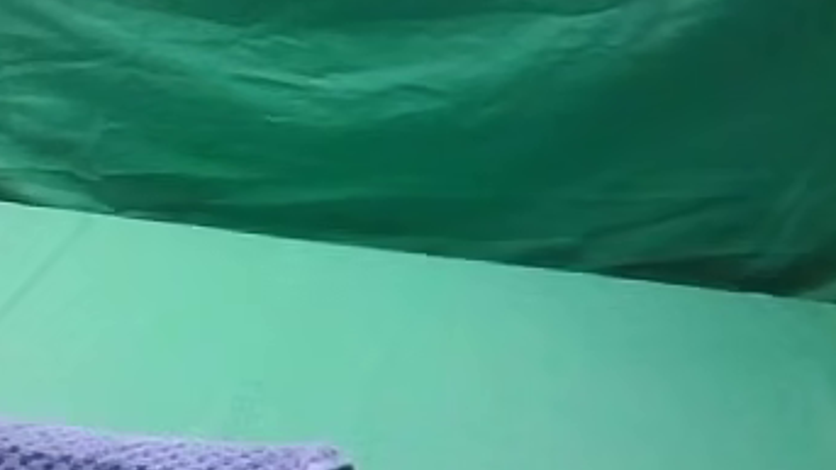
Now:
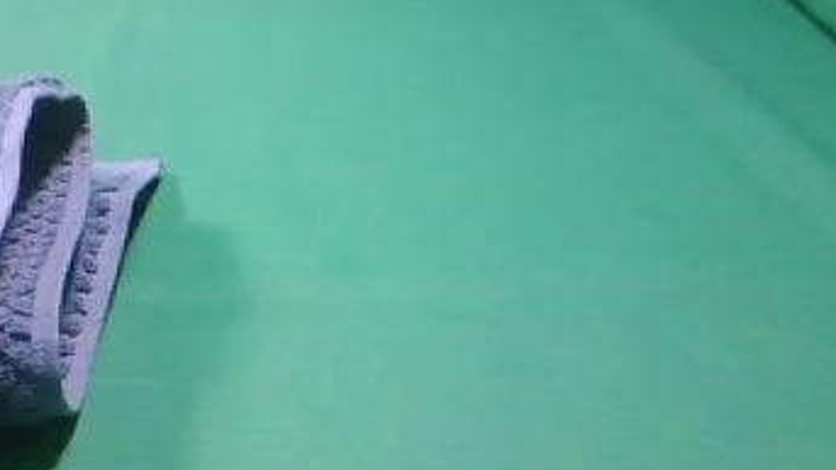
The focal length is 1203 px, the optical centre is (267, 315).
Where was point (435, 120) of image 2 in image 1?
out of view
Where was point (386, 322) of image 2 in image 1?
out of view
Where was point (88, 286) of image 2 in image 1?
out of view
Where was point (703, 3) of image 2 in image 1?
out of view
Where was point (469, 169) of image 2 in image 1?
out of view
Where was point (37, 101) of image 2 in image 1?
out of view
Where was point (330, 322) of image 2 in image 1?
out of view
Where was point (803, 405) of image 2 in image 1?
out of view
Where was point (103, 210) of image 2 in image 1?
out of view
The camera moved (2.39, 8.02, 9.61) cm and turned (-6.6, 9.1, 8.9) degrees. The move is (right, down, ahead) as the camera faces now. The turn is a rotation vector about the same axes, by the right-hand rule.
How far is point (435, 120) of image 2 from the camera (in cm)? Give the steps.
In image 1: out of view, so can't triangulate
Depth ≈ 48.3 cm
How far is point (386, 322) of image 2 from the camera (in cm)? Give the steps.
In image 1: out of view, so can't triangulate
Depth ≈ 37.8 cm
